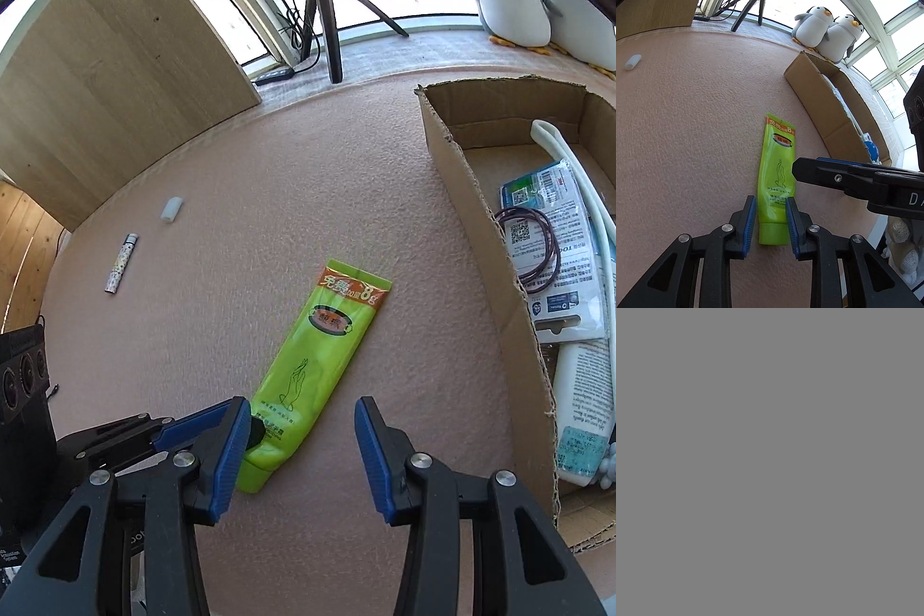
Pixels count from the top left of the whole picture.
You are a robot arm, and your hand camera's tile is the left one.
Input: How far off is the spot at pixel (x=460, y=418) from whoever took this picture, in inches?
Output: Approximately 5.3 in.
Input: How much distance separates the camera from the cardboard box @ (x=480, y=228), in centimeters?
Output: Approximately 12.2 cm.
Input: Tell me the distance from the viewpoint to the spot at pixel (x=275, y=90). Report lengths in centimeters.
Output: Approximately 33.6 cm.
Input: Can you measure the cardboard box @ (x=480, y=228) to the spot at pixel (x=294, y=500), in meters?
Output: Approximately 0.185 m.
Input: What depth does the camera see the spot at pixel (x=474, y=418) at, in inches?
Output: Approximately 5.1 in.
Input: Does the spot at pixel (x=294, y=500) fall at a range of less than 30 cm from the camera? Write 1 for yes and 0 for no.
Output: 1
